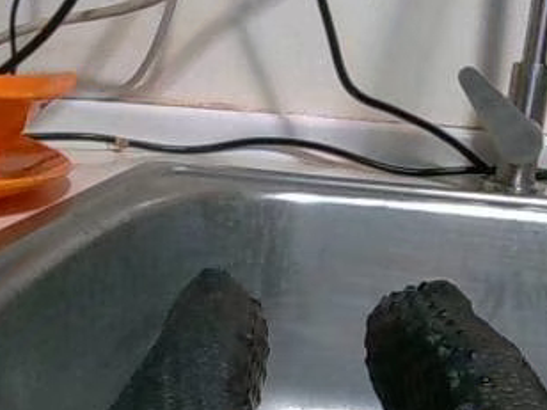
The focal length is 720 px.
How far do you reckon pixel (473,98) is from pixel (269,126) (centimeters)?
about 17.3 centimeters
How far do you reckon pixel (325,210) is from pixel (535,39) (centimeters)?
about 18.0 centimeters
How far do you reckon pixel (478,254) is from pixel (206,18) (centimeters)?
about 28.3 centimeters
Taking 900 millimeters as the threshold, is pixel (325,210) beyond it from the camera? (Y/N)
N
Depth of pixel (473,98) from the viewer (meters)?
about 0.471 meters
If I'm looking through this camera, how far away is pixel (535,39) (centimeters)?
about 48.3 centimeters
